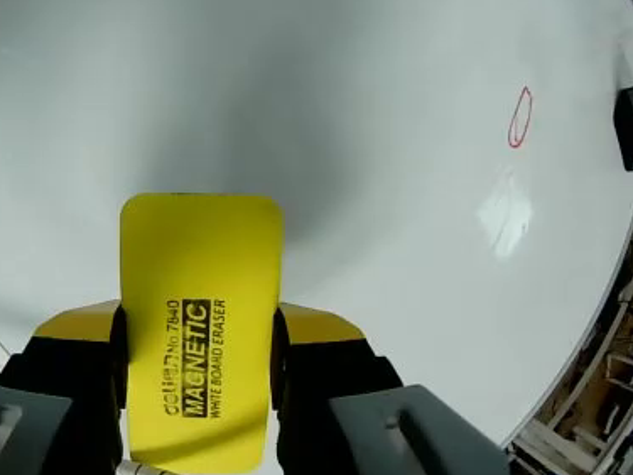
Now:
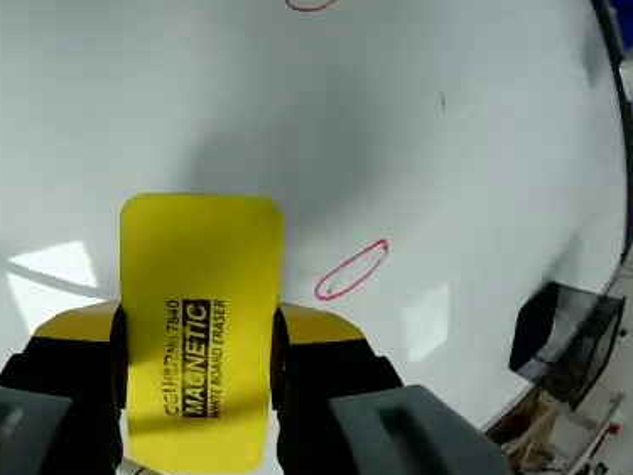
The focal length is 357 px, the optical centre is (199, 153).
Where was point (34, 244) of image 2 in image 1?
[307, 207]
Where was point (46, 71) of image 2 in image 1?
[243, 36]
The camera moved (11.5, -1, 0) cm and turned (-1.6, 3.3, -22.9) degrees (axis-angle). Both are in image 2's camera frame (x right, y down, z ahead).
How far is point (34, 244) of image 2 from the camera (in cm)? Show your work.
Same point in image 1: (307, 207)
Lens distortion: too large to triangulate
Depth by eye ≈ 16.8 cm
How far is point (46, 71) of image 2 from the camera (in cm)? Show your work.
Same point in image 1: (243, 36)
Lens distortion: too large to triangulate
Depth by eye ≈ 17.2 cm
